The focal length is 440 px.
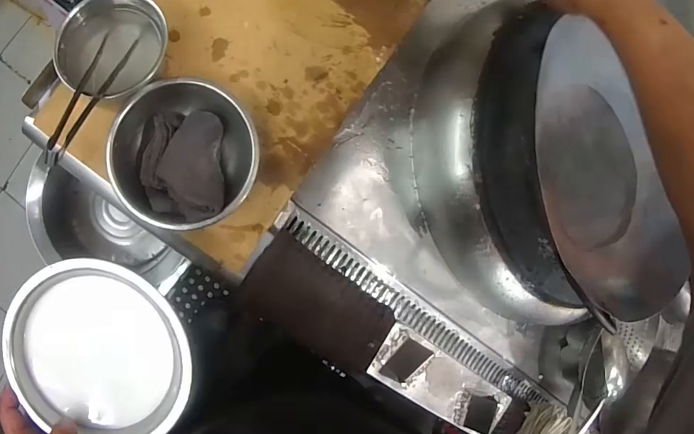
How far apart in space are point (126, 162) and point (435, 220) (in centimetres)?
40.8

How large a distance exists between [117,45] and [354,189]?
0.351 metres

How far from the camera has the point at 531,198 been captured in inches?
21.37

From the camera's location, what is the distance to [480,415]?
0.584 metres

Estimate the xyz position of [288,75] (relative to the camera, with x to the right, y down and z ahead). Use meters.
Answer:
(-0.068, -0.169, 0.507)

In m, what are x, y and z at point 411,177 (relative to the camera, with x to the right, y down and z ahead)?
(0.090, -0.056, 0.617)

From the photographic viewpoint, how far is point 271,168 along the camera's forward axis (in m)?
0.494

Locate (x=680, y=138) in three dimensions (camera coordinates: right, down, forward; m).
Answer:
(0.221, -0.049, 0.226)

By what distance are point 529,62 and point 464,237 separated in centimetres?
25.3

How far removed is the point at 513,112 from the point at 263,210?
0.335m

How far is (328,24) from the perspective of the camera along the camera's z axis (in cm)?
53.0

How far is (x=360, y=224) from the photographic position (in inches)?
23.35

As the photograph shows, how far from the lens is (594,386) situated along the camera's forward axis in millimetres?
712

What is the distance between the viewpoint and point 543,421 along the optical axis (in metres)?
0.590

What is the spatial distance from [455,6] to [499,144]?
289mm

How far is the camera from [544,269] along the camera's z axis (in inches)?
22.30

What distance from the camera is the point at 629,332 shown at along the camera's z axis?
0.730 meters
